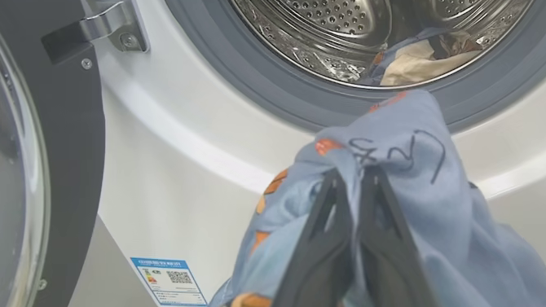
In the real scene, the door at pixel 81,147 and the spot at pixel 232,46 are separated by 129 millimeters, point to point.
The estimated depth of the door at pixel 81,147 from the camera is 311 millimeters.
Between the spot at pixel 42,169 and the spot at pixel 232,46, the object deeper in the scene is the spot at pixel 232,46.
